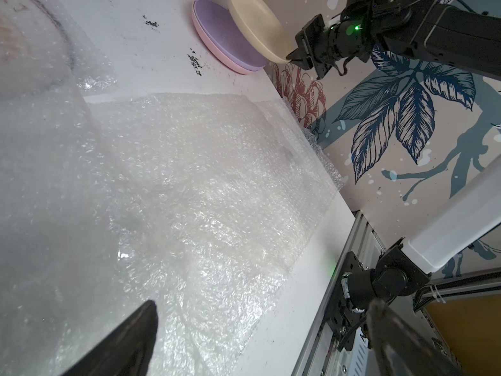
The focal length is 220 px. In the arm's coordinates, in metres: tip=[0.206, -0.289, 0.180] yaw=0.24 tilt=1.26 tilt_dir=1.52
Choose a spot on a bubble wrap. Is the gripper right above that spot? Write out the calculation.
Bubble wrap: at (168, 202)
Spot straight below the gripper: (142, 340)
Error right in the picture: about -0.014 m (measured in the arm's xy plane; from this camera angle, the point appears right of the landing spot)
Error up in the picture: about 0.130 m
Picture right, in the arm's axes = (cos(yaw), sin(yaw)) = (cos(0.24), sin(0.24)) = (0.971, 0.238)
Picture up, in the arm's axes = (-sin(yaw), cos(yaw)) = (-0.238, 0.971)
Move = error right * picture right + error up * picture up = -0.014 * (0.971, 0.238) + 0.130 * (-0.238, 0.971) = (-0.045, 0.123) m
Target = tip + move = (0.206, -0.289) + (-0.045, 0.123) = (0.161, -0.166) m
Distance to move = sqrt((-0.045)^2 + 0.123^2) = 0.131 m
Lined up (within 0.02 m)? 0.131 >= 0.02, so no
